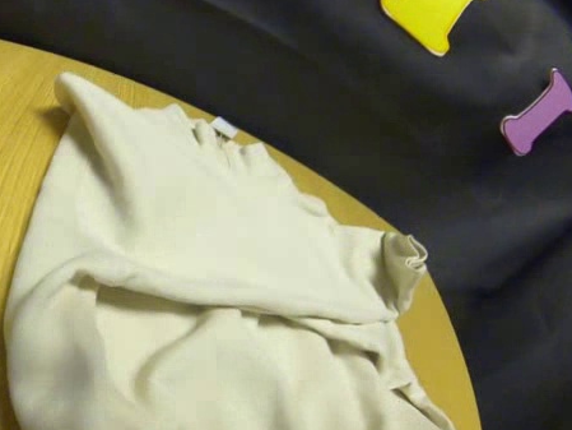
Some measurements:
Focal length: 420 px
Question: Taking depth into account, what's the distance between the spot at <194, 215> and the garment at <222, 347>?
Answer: About 116mm.

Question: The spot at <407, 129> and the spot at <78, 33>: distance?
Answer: Around 510mm, point to point.

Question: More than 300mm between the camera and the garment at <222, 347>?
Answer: Nope

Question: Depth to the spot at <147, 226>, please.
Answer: Maybe 240mm.

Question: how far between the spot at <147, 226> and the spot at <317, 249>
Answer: About 201mm.

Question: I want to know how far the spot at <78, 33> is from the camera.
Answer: 445mm.

